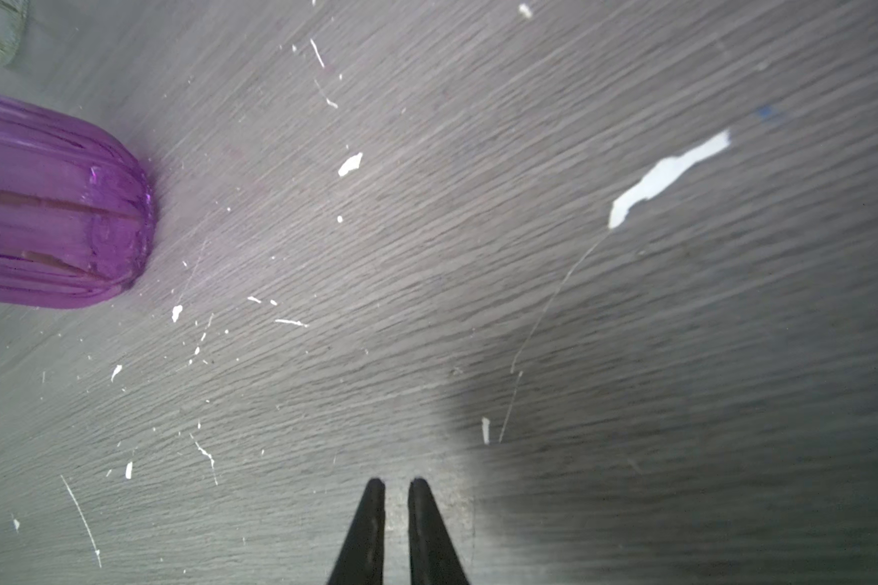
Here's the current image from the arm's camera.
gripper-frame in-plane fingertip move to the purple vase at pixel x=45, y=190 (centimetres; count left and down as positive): 18, -6
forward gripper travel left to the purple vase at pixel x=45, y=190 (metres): 0.12
